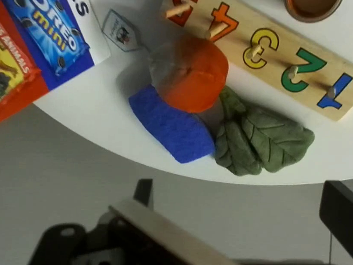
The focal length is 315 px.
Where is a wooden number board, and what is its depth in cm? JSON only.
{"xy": [273, 63], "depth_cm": 31.1}
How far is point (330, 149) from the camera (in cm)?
35.6
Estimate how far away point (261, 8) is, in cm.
29.6
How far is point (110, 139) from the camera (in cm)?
48.5
